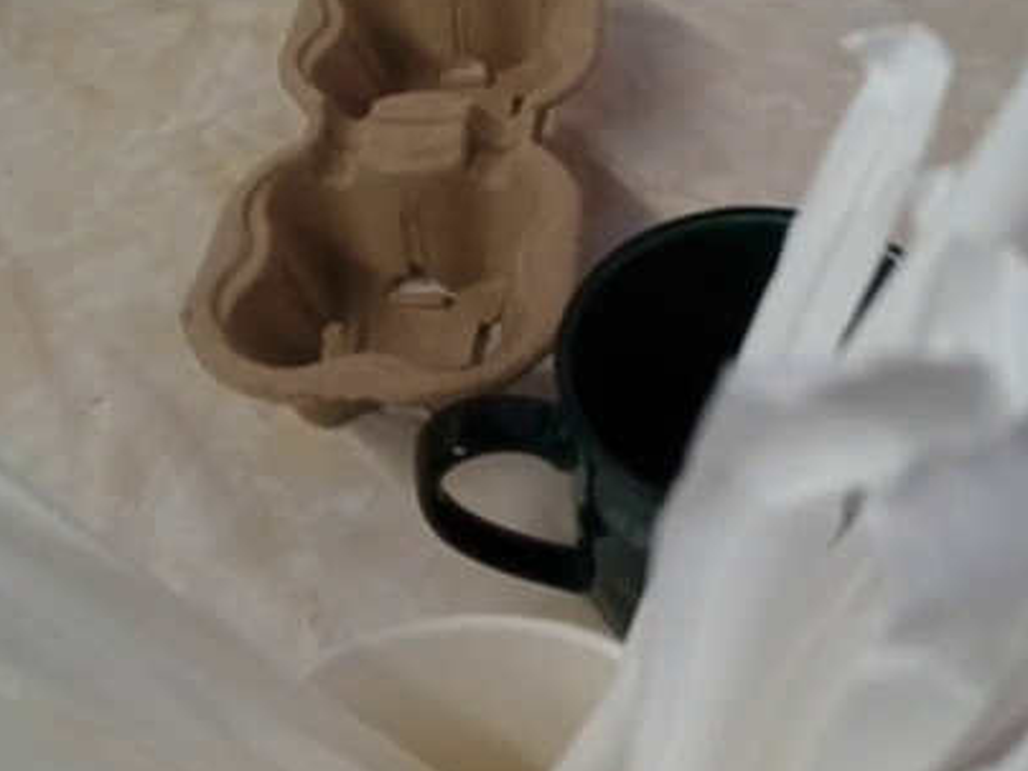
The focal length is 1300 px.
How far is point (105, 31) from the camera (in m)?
0.495
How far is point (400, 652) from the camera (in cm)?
20.5
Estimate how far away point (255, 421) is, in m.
0.372
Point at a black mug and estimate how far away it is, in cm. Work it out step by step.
Location: (657, 316)
Endpoints: (506, 572), (645, 233)
Size in pixels = sqrt((645 - 506)^2 + (572 - 233)^2) = 366 px
Physical size ≈ 8.6 cm
Depth = focal length * physical size / size in pixels = 1300 * 8.6 / 366 = 30.5 cm
